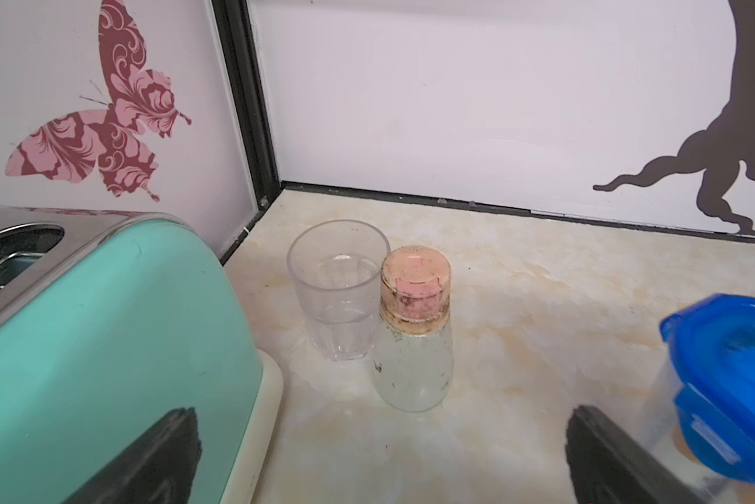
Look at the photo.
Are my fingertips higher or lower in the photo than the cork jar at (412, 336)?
The fingertips are lower in the photo.

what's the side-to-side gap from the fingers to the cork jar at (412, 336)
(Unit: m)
My estimate is 0.023 m to the right.

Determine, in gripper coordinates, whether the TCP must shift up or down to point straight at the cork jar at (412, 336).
You'd move down.

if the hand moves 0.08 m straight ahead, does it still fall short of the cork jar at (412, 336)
Yes.

